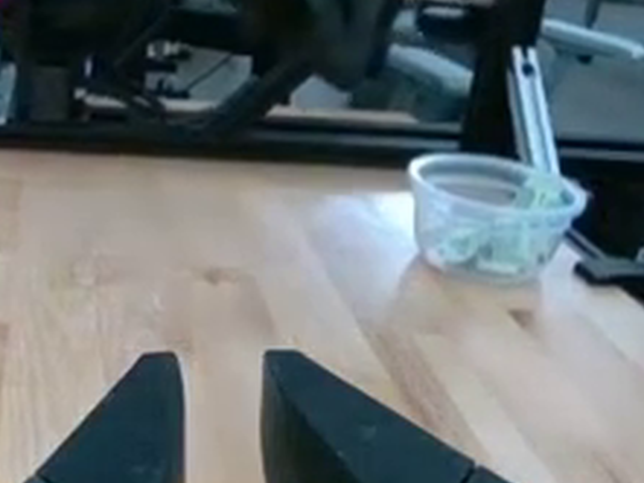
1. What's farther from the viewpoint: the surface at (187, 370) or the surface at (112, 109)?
surface at (112, 109)
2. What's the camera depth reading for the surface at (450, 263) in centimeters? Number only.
62.0
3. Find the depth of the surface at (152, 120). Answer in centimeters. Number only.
76.1
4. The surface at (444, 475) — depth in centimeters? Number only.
7.7
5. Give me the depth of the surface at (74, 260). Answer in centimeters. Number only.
54.1
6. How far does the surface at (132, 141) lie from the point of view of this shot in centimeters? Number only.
73.1
